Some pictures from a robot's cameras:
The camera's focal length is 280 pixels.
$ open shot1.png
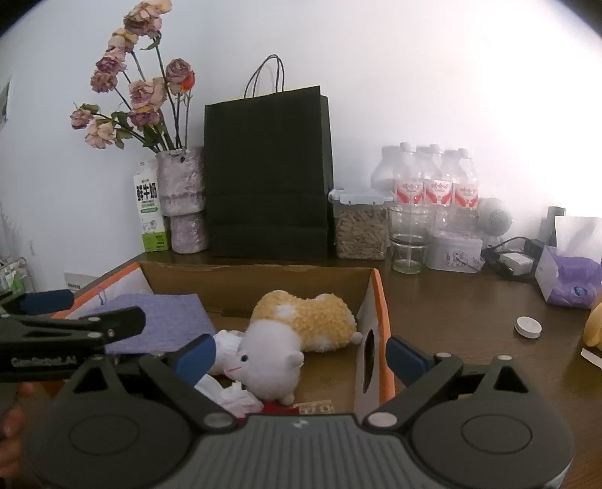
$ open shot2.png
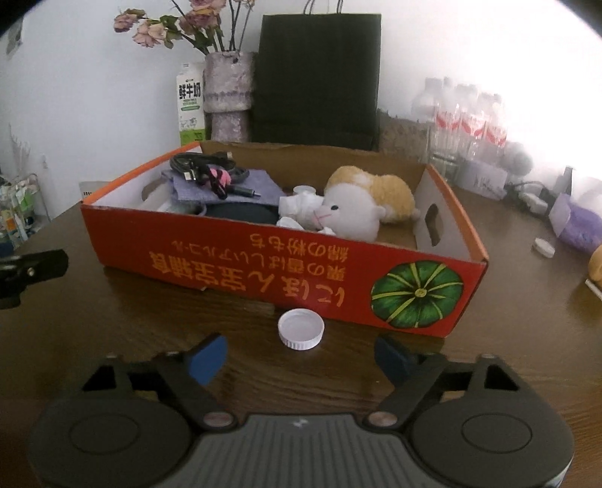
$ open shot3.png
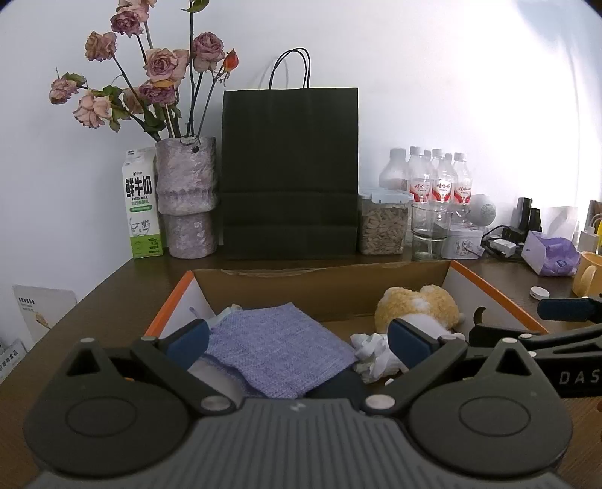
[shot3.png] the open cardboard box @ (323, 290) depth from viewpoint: 33.1 centimetres
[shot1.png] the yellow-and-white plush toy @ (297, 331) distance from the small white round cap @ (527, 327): 29.8 centimetres
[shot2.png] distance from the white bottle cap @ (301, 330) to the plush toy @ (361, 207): 13.0 centimetres
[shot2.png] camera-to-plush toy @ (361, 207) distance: 24.9 centimetres
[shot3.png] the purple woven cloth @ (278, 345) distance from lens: 20.7 centimetres
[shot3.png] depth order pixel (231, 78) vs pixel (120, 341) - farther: Pixel (231, 78)
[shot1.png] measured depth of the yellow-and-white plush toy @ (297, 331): 25.1 centimetres
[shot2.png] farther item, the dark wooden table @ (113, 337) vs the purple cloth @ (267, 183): The purple cloth
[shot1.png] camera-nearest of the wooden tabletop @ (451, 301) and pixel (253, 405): Pixel (253, 405)
